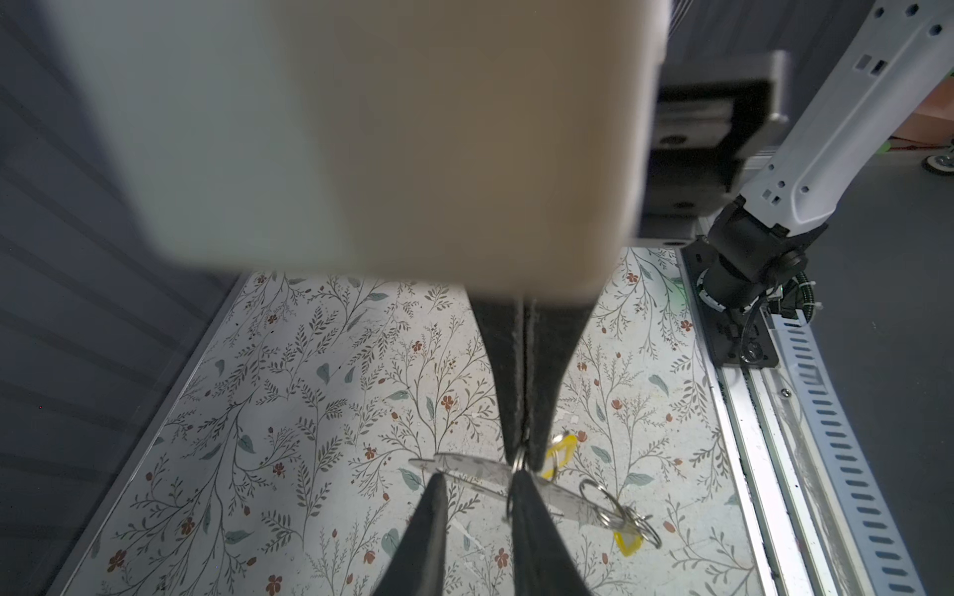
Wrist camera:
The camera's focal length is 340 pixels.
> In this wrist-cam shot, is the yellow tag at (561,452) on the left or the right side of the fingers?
Right
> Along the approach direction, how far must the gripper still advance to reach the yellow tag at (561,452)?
~20.4 centimeters
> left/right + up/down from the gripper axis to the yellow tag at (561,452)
Right: 9.9 centimeters; down: 22.9 centimeters
